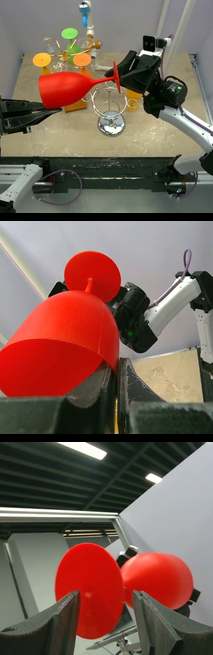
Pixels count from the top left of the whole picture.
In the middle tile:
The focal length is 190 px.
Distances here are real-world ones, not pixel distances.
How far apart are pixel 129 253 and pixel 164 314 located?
39.2 centimetres

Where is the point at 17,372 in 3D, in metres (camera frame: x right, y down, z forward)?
(-0.054, 0.028, 0.124)

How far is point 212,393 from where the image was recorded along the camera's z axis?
66.8 cm

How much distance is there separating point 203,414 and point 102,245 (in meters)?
0.797

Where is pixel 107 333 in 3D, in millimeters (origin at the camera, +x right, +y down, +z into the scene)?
(1, 4, 131)

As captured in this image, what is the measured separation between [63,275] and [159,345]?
0.598m

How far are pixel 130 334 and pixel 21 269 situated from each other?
43.9 centimetres

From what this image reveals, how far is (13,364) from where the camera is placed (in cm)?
12.1

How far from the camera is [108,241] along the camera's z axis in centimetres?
74.0

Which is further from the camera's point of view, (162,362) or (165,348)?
(165,348)

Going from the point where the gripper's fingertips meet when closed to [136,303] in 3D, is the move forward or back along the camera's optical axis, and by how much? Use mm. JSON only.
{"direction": "forward", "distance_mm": 273}

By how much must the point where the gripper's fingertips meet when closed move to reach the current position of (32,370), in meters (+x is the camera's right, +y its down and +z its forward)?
(-0.055, 0.001, -0.026)

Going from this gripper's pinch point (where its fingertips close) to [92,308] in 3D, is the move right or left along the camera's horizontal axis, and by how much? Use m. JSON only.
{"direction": "left", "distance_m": 0.020}

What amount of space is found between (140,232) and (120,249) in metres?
0.095

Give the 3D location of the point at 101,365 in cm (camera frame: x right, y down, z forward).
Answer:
(-0.3, 2.3, 11.7)

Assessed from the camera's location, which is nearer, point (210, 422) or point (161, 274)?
point (210, 422)

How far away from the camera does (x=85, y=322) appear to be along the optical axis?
12.5 cm

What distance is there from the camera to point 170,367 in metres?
0.883

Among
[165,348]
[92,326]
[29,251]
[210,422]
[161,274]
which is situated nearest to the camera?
[210,422]

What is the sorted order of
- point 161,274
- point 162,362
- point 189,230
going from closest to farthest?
point 189,230 < point 161,274 < point 162,362

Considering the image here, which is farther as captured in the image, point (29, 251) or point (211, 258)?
point (29, 251)

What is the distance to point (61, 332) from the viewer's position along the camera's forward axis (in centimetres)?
11.3

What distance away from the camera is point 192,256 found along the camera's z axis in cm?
70.1

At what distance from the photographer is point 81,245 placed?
0.768 m

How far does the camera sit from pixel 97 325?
0.424 feet

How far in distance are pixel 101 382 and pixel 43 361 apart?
43mm

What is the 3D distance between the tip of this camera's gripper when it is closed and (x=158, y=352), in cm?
95.3
